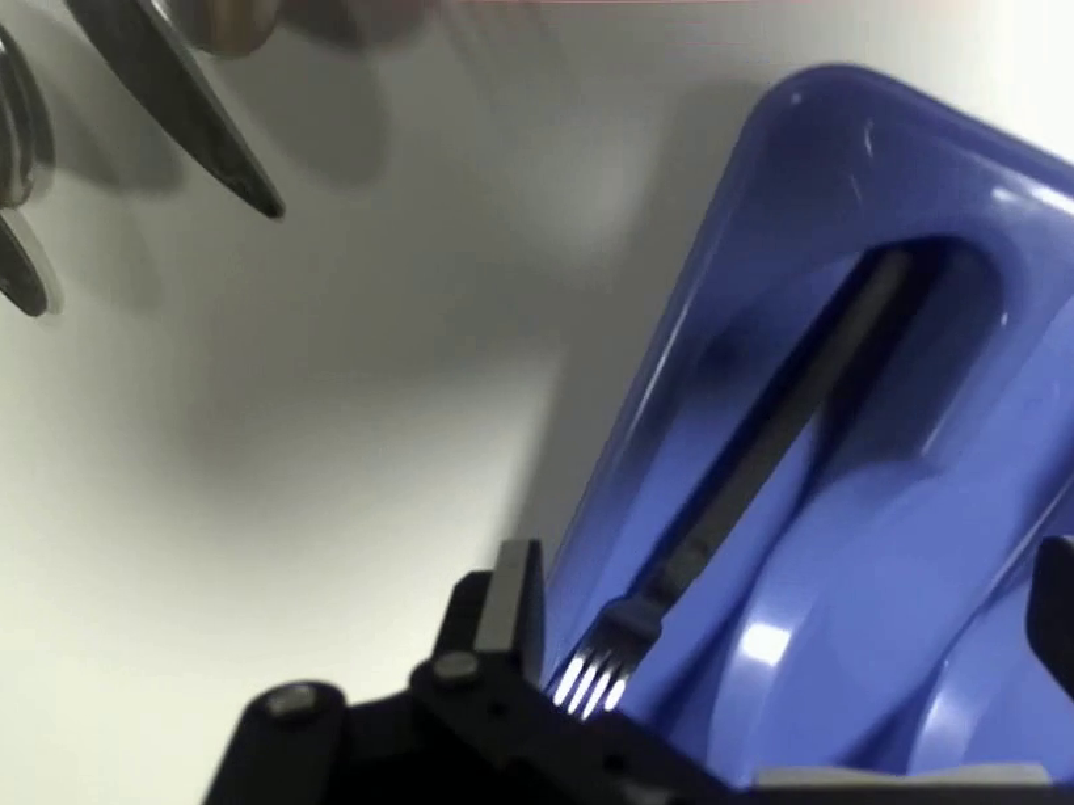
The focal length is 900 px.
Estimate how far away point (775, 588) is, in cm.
28.7
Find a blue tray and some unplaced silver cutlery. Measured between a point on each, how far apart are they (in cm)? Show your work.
Blue tray: at (833, 157), depth: about 19.1 cm
Unplaced silver cutlery: at (188, 108), depth: about 24.1 cm
Offset in the image plane: about 16.4 cm
Depth offset = 24.1 - 19.1 = 5.0 cm
Distance = sqrt(offset in the image plane^2 + depth offset^2) = sqrt(16.4^2 + 5.0^2) = 17.1 cm
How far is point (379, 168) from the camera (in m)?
0.245
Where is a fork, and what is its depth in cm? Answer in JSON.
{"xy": [749, 468], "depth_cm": 26.4}
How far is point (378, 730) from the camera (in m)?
0.112
